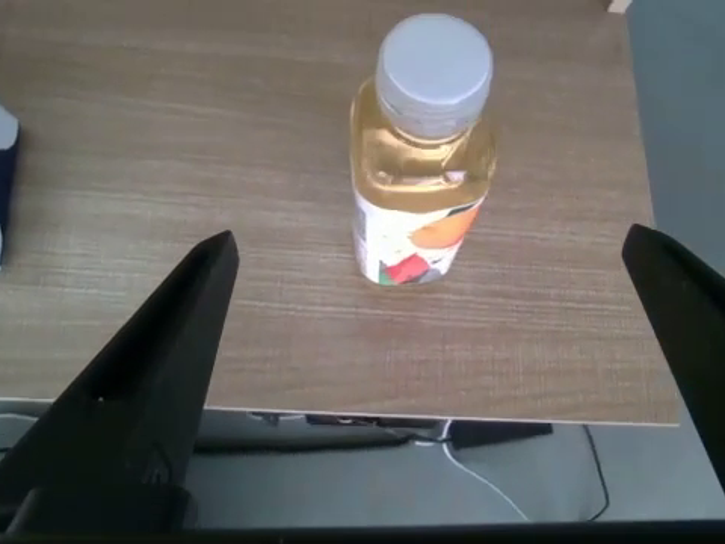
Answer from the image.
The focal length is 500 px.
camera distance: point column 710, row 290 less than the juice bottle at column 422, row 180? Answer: yes
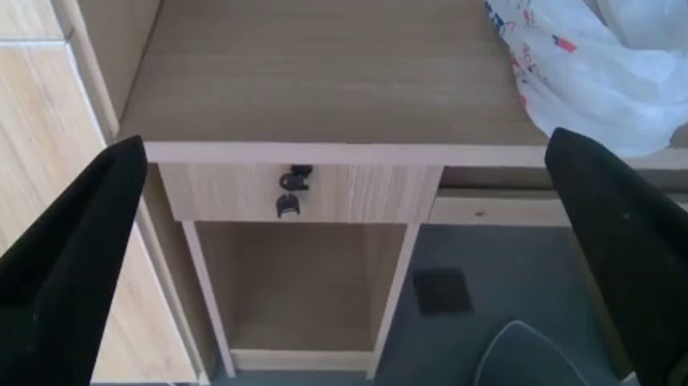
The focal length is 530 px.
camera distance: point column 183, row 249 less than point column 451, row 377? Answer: yes
